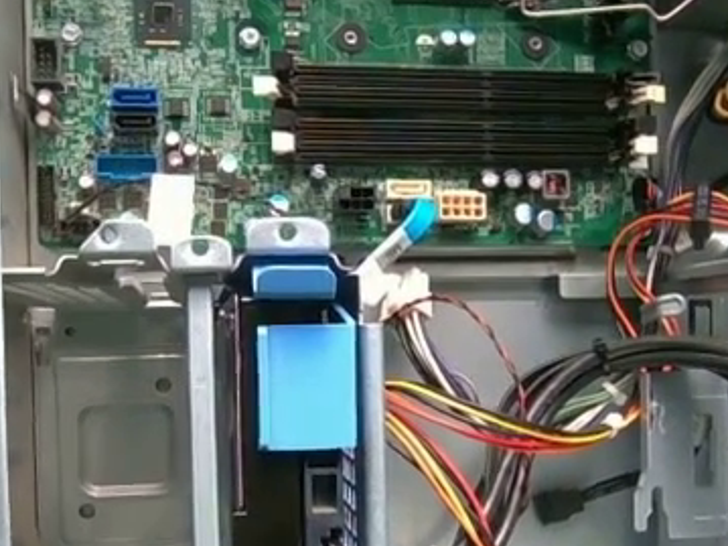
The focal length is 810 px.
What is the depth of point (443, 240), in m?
0.318
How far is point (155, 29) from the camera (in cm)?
29.7
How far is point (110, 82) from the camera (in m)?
0.295
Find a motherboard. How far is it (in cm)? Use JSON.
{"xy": [288, 35], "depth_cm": 30.2}
